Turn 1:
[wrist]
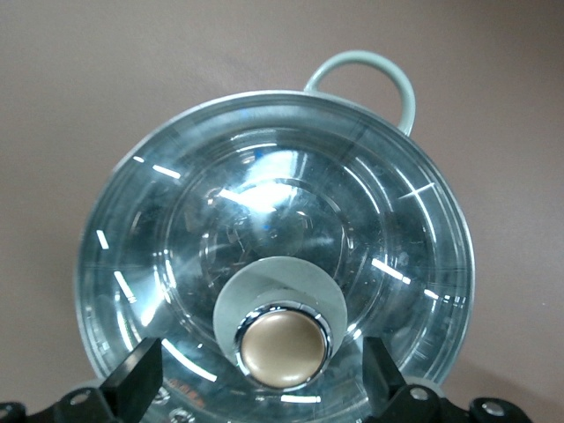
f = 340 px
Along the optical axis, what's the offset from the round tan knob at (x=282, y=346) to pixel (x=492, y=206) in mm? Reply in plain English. It's 203 millimeters deeper.
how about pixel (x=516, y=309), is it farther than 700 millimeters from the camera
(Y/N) N
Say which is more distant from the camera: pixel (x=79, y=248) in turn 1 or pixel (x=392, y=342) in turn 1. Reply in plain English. The farther one is pixel (x=392, y=342) in turn 1.
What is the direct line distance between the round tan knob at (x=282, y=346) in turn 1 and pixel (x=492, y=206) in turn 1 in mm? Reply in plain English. 304 millimeters
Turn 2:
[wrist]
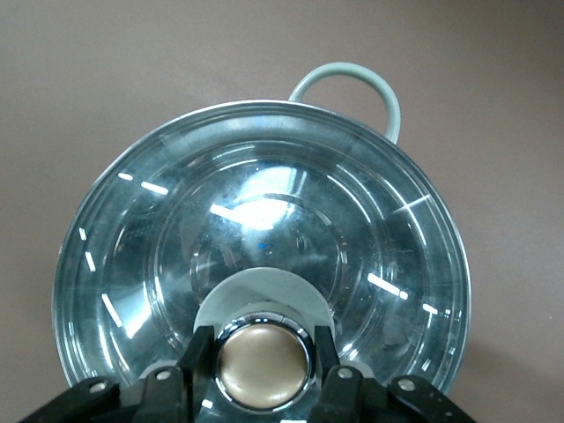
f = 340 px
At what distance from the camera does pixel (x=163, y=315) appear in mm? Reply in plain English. 208 millimeters or so.
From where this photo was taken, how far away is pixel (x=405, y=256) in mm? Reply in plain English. Roughly 200 millimeters from the viewpoint.
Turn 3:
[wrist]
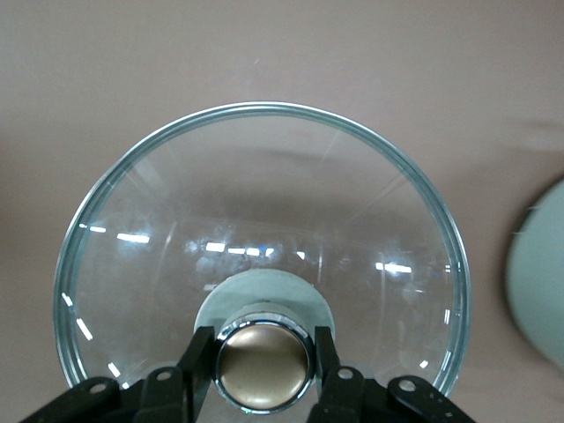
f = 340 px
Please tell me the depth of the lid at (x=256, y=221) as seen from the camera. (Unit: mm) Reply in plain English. Around 358 millimeters.
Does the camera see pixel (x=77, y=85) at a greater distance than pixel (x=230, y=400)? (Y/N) Y
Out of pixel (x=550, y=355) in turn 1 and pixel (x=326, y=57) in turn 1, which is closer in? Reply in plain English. Going with pixel (x=326, y=57) in turn 1.
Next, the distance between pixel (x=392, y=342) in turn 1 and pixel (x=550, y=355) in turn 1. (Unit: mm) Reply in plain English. The distance is about 262 millimeters.
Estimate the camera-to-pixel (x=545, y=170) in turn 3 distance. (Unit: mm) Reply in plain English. 367 millimeters, roughly.
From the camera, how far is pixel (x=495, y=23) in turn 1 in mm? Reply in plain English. About 326 millimeters.
